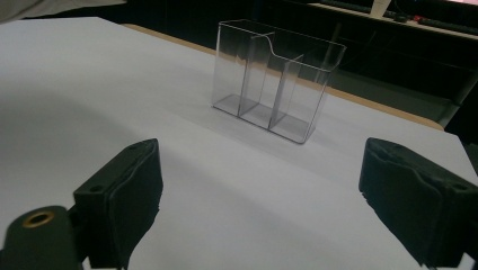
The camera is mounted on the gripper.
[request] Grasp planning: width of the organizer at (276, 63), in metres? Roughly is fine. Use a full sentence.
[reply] For the organizer at (276, 63), the width is 0.12 metres.
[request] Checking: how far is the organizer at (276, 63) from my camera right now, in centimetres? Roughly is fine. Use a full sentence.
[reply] The organizer at (276, 63) is at a depth of 24 centimetres.
